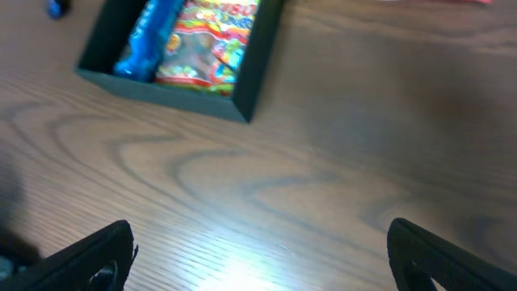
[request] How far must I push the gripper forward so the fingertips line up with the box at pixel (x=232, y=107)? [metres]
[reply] Roughly 0.19 metres
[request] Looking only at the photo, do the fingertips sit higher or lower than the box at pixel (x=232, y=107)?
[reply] Lower
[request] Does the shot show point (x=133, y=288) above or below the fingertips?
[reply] Below
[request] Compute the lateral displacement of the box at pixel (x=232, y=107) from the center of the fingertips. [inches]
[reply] Left: 1 inch
